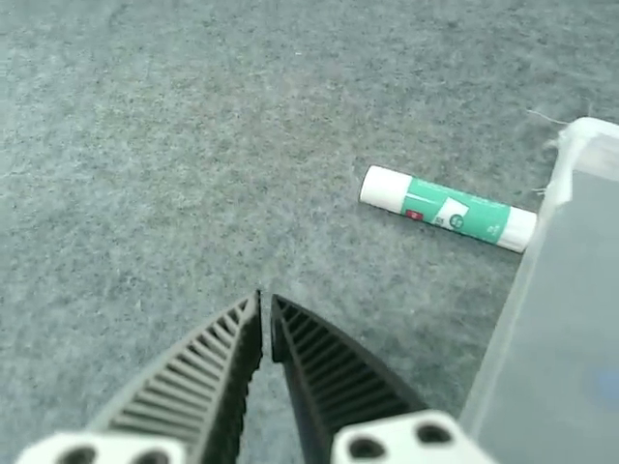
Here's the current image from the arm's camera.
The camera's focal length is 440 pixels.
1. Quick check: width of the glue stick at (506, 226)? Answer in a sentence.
The width of the glue stick at (506, 226) is 1.9 cm.
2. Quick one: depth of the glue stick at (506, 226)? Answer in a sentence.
Seen from the camera, the glue stick at (506, 226) lies at a depth of 20.3 cm.
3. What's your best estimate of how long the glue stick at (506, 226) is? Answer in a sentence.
The actual length of the glue stick at (506, 226) is close to 8.1 cm.
